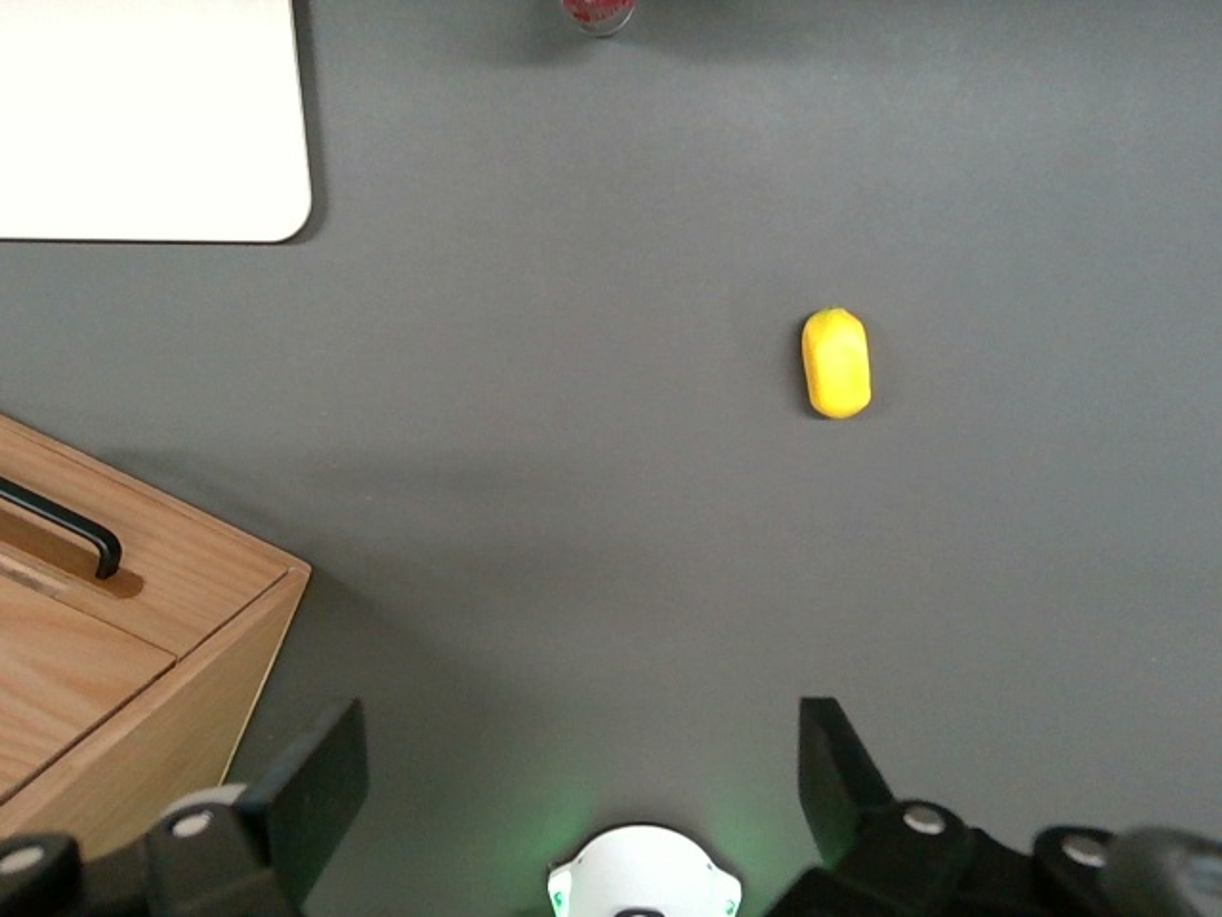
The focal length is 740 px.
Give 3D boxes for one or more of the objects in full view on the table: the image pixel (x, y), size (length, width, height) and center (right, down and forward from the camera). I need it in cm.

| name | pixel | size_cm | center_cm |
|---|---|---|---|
| yellow block | [835, 348] | [8.0, 4.2, 4.4] | [16.5, -7.2, 54.8] |

